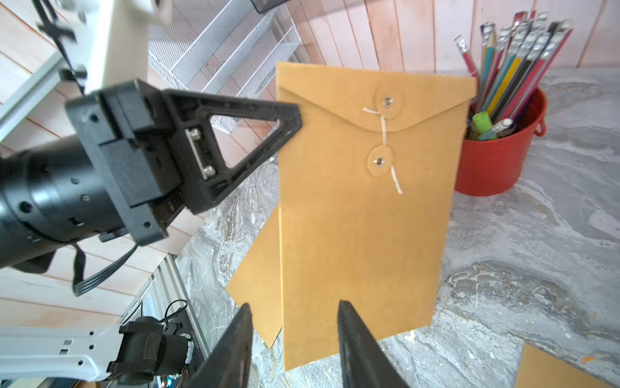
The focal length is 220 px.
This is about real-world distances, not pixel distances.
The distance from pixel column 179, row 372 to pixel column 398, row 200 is 19.8 inches.
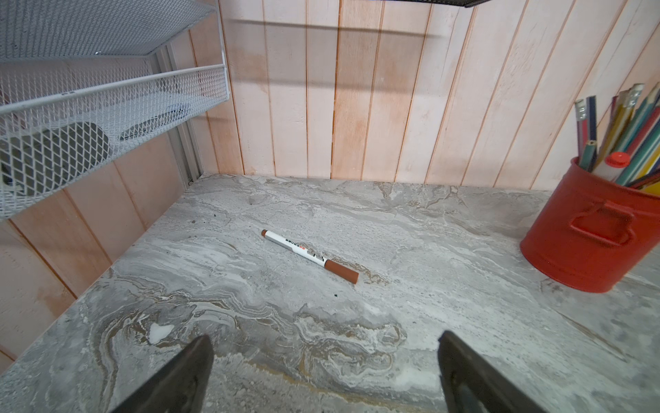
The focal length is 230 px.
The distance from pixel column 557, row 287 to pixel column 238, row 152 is 19.9 inches.
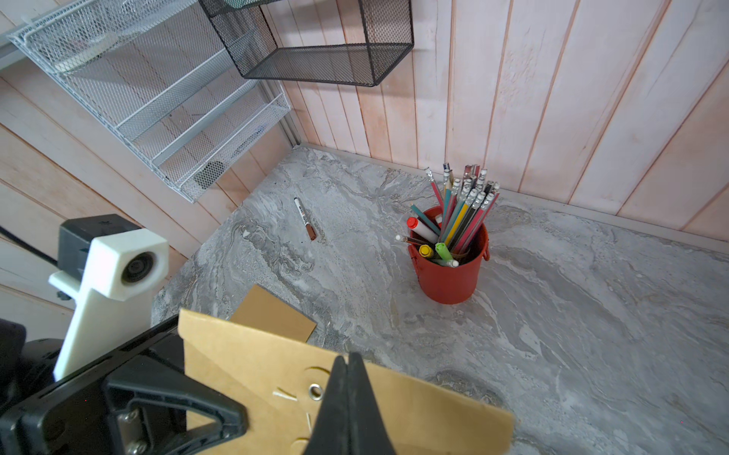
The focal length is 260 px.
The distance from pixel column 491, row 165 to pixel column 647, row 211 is 9.1 inches.
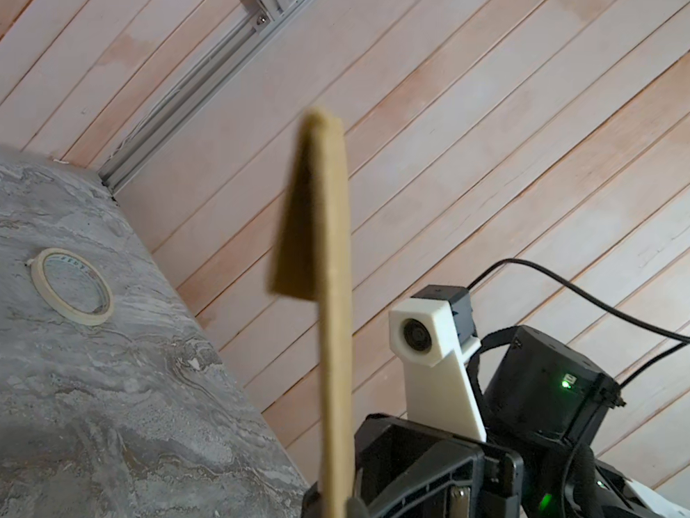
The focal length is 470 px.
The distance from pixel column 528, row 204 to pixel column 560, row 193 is 1.8 inches.
